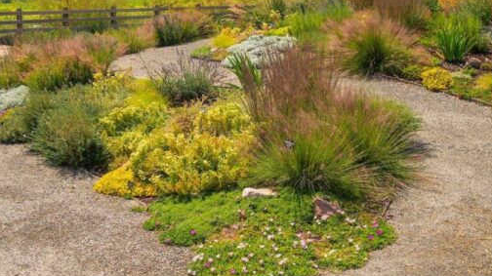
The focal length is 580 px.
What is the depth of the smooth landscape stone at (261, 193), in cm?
548.0
